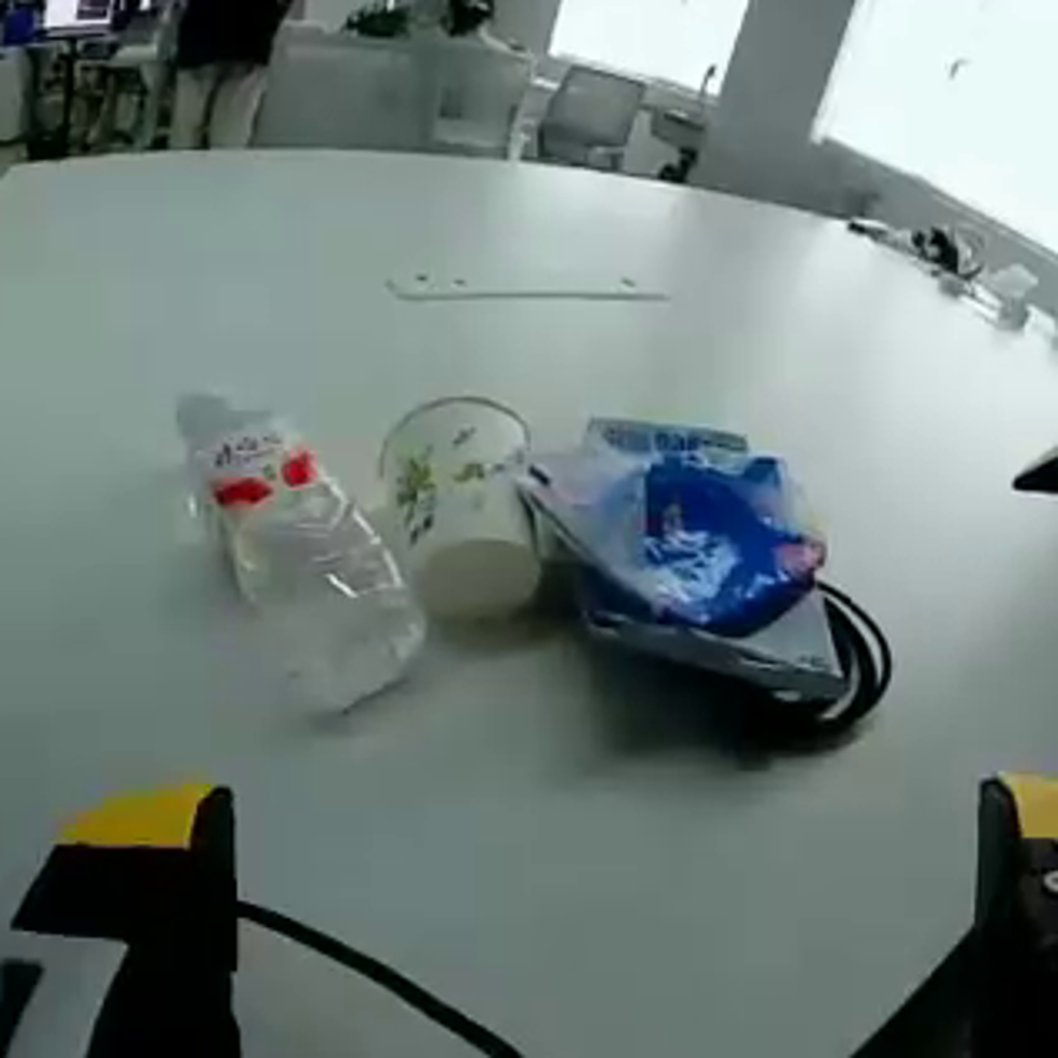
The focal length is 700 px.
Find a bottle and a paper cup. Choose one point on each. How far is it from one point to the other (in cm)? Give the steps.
Bottle: pixel (322, 575), depth ≈ 24.2 cm
Paper cup: pixel (455, 455), depth ≈ 29.4 cm
Gap across the image ≈ 6.1 cm
Depth gap = 29.4 − 24.2 = 5.2 cm
Straight-line distance = √(gap across the image² + depth gap²) = √(6.1² + 5.2²) = 8.0 cm
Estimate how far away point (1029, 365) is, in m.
1.05
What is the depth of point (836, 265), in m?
1.17
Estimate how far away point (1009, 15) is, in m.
1.94
